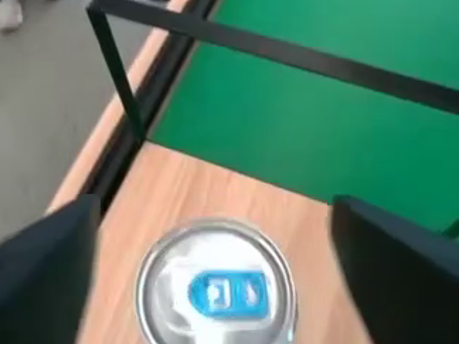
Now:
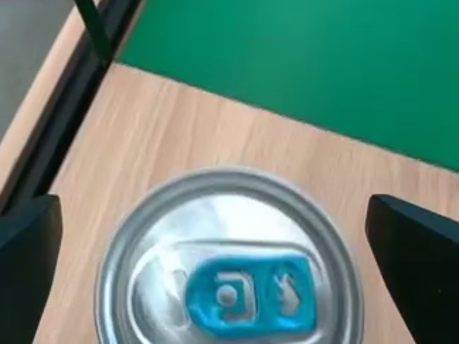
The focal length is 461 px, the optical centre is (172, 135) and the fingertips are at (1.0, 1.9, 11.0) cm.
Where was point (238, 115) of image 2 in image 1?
[243, 185]
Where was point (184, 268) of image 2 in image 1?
[188, 276]
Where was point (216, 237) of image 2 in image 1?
[209, 259]
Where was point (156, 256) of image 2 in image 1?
[171, 271]
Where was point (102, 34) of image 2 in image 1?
[138, 119]
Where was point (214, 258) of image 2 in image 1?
[207, 270]
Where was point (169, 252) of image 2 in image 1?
[183, 268]
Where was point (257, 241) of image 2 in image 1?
[234, 263]
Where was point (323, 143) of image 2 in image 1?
[311, 209]
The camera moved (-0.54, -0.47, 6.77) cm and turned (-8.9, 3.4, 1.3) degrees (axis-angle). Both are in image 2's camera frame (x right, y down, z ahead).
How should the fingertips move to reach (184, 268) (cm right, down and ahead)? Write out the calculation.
Match in image 1: (188, 276)
Lens distortion: small
With the camera's turn undone = (188, 276) rotated by (8.9, -3.4, -1.3) degrees = (163, 201)
Disparity in y = 201 - 268 = -67 px
Pixels from centre = 201 - 135 = 66 px
Depth = (focal length × move down - pixels from centre × move ahead) / disparity = (461 × (-0.47) - 66 × 6.77) / (-67) = (-216.67 - 446.82) / (-67) = -663.49 / (-67) = 9.9 cm
Right of the camera = (x - centre x) × depth / focal length = (184 - 172) × 9.9 / 461 = 0.3 cm
Down from the camera = (y - centre y) × depth / focal length = (268 - 135) × 9.9 / 461 = 2.9 cm
Offset = (right, down, depth) - fingertips = (0.3, 2.9, 9.9) - (1.0, 1.9, 11.0) = (-0.7, 1.0, -1.1) cm
If I closed now, would that point be between the fingertips? yes
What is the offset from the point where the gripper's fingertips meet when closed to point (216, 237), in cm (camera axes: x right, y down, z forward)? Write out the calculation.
Match in image 1: (209, 259)
Lens distortion: small
With the camera's turn undone = (209, 259) rotated by (8.9, -3.4, -1.3) degrees = (183, 184)
Disparity in y = 184 - 237 = -53 px
Pixels from centre = 184 - 135 = 49 px
Depth = (focal length × move down - pixels from centre × move ahead) / disparity = (461 × (-0.47) - 49 × 6.77) / (-53) = (-216.67 - 331.73) / (-53) = -548.4 / (-53) = 10.3 cm
Right of the camera = (x - centre x) × depth / focal length = (216 - 172) × 10.3 / 461 = 1.0 cm
Down from the camera = (y - centre y) × depth / focal length = (237 - 135) × 10.3 / 461 = 2.3 cm
Offset = (right, down, depth) - fingertips = (1.0, 2.3, 10.3) - (1.0, 1.9, 11.0) = (0.0, 0.4, -0.7) cm
If I closed now, would that point be between the fingertips? yes
